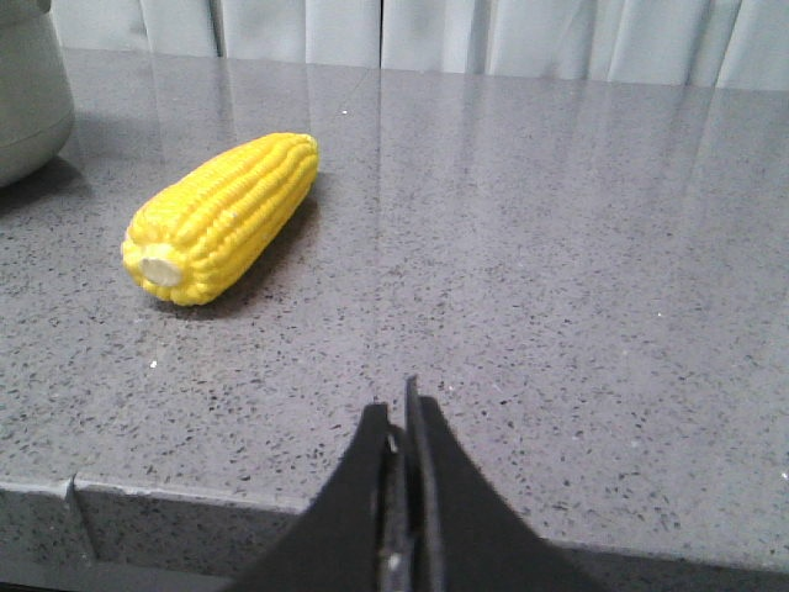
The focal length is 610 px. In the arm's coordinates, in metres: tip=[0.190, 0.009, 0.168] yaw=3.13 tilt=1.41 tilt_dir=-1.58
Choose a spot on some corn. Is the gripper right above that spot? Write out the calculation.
Corn: pixel (201, 231)
Spot straight below the gripper: below the picture
Error right in the picture ~ -0.082 m
Error up in the picture ~ 0.143 m
Picture right, in the arm's axes = (cos(yaw), sin(yaw)) = (cos(3.13), sin(3.13)) = (-1.000, 0.012)
Picture up, in the arm's axes = (-sin(yaw), cos(yaw)) = (-0.012, -1.000)
Move = error right * picture right + error up * picture up = -0.082 * (-1.000, 0.012) + 0.143 * (-0.012, -1.000) = (0.080, -0.144) m
New position = tip + move = (0.190, 0.009) + (0.080, -0.144) = (0.270, -0.135) m
Length of the move = sqrt(0.080**2 + (-0.144)**2) = 0.165 m
Lined up (within 0.02 m)? 0.165 >= 0.02, so no
